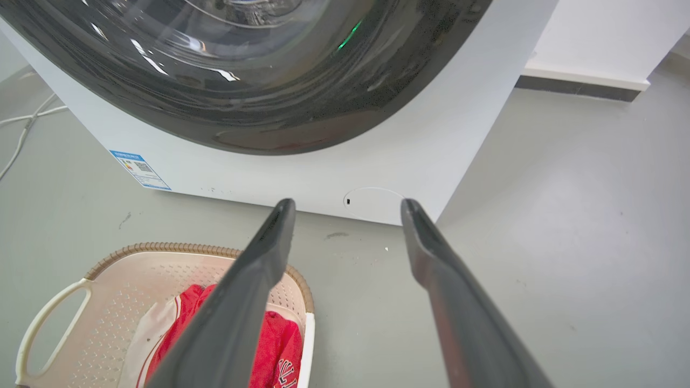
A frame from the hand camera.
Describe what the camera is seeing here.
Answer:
Two dark gripper fingers point toward the bottom of a white front-loading washing machine, with a pale basket holding red and white clothing on the grey floor at the lower left.
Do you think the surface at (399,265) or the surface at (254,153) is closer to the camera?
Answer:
the surface at (254,153)
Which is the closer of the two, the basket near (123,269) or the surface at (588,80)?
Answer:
the basket near (123,269)
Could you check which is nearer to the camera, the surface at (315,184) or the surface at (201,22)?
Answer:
the surface at (201,22)
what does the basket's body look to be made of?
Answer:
Perforated plastic
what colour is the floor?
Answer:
The floor is grey.
